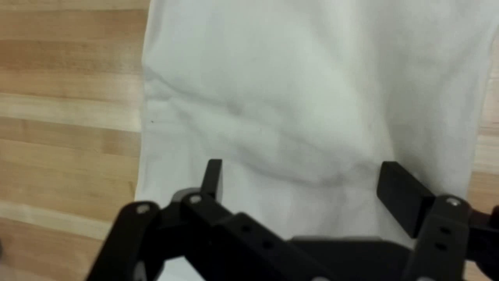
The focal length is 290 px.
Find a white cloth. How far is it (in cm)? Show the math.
Pixel: (307, 90)
Opposite edges: (144, 107), (477, 123)
Apparent size = √((477 - 144)² + (123 - 107)²) = 333 px
True size ≈ 22.5 cm
Distance from the camera = focal length × true size / apparent size = 290 × 22.5 / 333 = 19.6 cm
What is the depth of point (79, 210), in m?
0.316
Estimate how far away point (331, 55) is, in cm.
18.8
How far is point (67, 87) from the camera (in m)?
0.271
